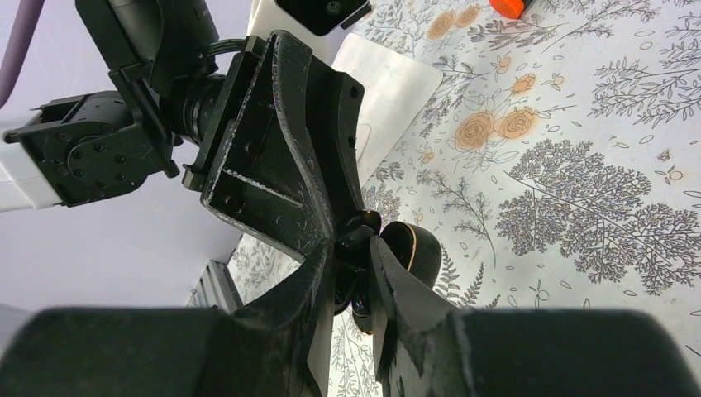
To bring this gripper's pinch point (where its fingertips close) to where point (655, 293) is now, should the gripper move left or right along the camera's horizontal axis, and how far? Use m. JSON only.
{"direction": "right", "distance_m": 0.161}

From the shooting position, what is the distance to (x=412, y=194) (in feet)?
1.170

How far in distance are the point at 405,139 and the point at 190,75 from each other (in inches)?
9.19

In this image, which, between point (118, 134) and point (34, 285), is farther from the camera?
point (34, 285)

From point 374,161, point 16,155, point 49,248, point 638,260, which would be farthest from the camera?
point 49,248

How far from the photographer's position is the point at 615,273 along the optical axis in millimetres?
204

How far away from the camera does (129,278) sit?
66.9cm

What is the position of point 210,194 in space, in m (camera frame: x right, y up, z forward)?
(-0.074, 0.004, 0.184)

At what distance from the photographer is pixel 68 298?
0.628m

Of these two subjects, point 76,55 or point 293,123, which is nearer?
point 293,123

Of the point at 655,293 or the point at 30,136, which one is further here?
the point at 30,136

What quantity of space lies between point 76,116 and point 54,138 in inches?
0.79

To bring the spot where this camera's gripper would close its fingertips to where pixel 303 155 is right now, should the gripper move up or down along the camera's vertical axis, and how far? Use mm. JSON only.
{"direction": "up", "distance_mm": 41}

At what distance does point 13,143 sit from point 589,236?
361 millimetres

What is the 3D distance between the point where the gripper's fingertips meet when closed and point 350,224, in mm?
15

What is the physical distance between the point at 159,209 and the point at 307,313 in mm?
679

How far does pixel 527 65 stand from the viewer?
1.013ft

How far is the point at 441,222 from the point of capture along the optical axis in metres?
0.315

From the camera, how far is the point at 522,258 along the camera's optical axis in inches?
9.75

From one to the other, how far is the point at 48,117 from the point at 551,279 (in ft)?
1.158

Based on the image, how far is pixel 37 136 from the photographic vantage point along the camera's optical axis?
0.719ft

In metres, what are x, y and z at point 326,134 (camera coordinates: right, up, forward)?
(-0.016, 0.039, 0.207)

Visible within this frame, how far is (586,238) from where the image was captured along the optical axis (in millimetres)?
222

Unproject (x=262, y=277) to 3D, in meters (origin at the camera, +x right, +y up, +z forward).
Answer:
(-0.136, -0.111, 0.530)

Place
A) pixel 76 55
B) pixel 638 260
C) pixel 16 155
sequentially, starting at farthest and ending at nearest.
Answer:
pixel 76 55, pixel 16 155, pixel 638 260

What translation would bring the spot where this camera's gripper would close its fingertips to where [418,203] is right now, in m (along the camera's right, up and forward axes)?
(0.063, 0.017, 0.195)

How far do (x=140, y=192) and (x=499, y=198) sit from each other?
60.6cm
